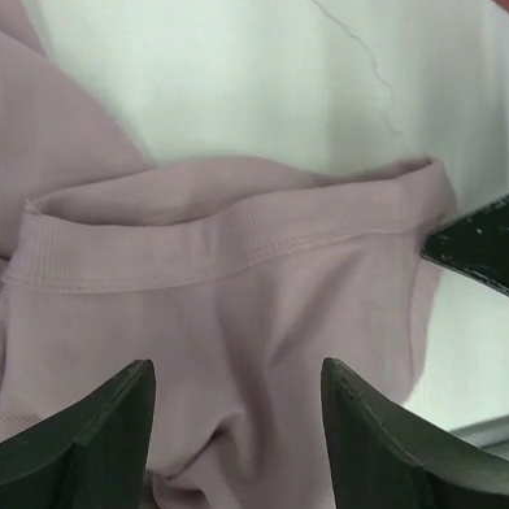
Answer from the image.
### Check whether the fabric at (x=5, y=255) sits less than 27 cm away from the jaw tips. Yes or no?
Yes

